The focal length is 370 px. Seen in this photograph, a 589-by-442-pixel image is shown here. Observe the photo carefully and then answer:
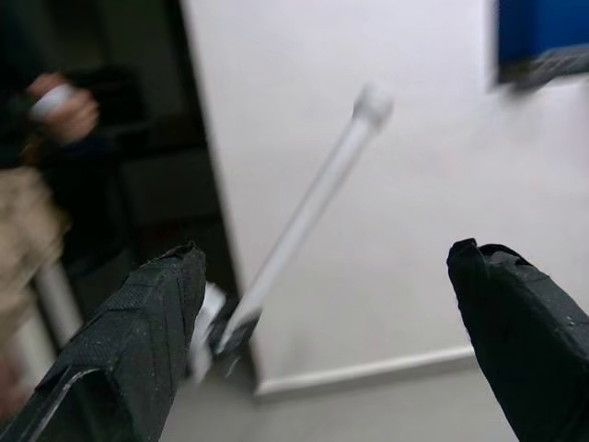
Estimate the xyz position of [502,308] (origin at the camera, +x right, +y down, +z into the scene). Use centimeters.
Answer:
(4.3, 1.9, 7.7)

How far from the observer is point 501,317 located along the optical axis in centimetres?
7.8

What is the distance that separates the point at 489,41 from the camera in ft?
2.87

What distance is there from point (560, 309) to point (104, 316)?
0.08 metres

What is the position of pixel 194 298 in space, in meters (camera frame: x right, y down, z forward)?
(-0.027, 0.021, 0.098)

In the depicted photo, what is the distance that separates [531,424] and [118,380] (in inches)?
3.04

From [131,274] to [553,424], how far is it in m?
0.09

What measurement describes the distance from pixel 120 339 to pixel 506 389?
0.255 feet

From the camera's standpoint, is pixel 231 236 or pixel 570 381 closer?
pixel 570 381

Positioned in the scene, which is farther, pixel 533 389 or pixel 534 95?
pixel 534 95

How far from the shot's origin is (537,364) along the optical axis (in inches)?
2.68

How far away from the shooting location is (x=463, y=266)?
0.303ft

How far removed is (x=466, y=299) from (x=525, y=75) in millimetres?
967

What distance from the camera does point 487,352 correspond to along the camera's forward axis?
0.274 feet

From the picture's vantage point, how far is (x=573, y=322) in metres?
0.07

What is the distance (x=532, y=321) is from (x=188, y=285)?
0.243 ft

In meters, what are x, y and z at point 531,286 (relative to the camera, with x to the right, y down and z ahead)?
(0.046, 0.014, 0.073)

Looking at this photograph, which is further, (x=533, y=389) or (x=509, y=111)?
(x=509, y=111)

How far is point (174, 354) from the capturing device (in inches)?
3.13

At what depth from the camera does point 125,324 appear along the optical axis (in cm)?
6.7

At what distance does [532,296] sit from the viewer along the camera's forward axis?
0.07 meters
